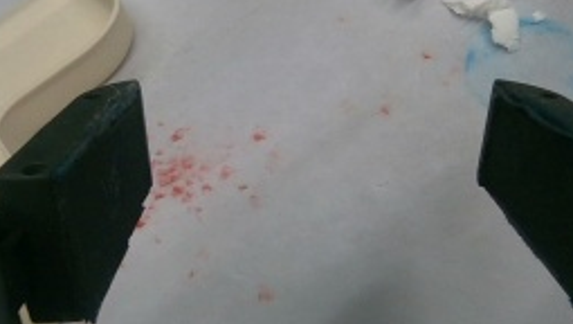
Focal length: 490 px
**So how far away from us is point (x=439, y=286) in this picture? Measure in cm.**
around 13.2 cm

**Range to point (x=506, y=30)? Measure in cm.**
around 17.6 cm

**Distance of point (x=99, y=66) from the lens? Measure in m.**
around 0.203 m

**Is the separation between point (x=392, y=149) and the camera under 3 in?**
nope

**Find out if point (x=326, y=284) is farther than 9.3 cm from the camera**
yep

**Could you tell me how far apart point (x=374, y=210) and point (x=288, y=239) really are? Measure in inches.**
around 1.1 in

